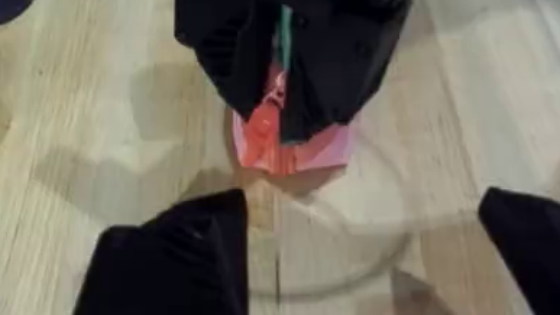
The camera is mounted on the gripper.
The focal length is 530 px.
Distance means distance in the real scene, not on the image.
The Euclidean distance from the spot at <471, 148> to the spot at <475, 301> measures 11 centimetres.
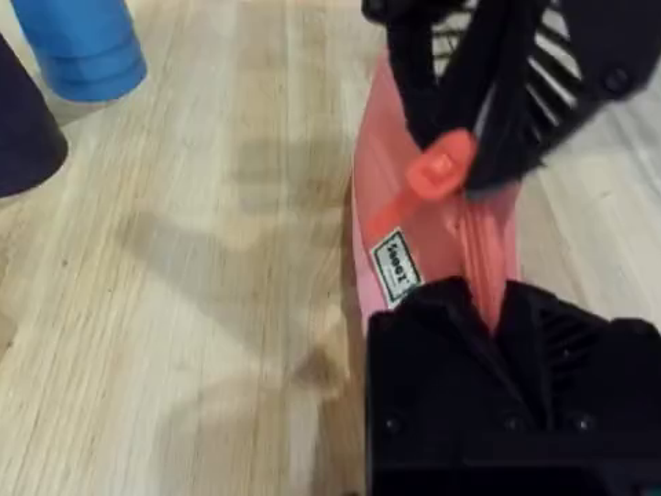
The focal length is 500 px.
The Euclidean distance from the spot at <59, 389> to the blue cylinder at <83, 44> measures 24 centimetres.
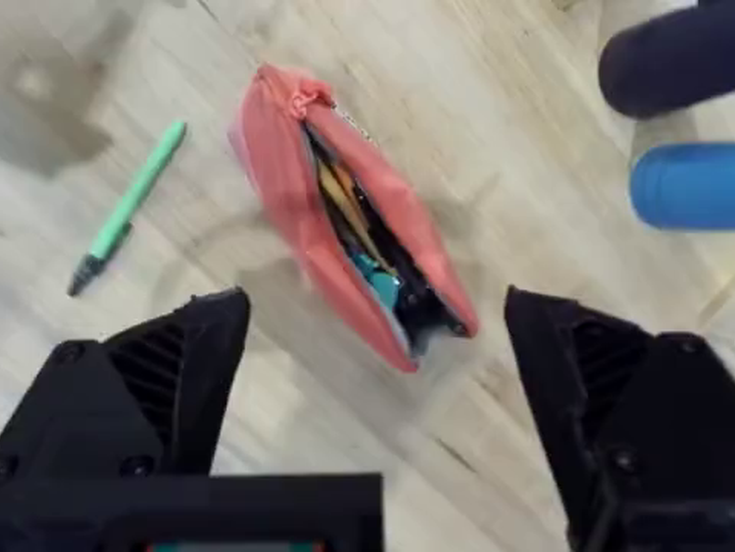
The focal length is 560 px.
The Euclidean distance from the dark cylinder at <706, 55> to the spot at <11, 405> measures 54 centimetres.
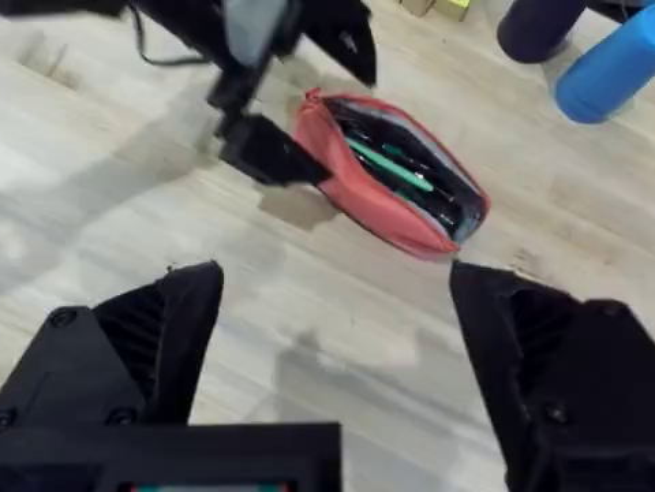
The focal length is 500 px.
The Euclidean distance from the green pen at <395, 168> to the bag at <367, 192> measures 6 centimetres.
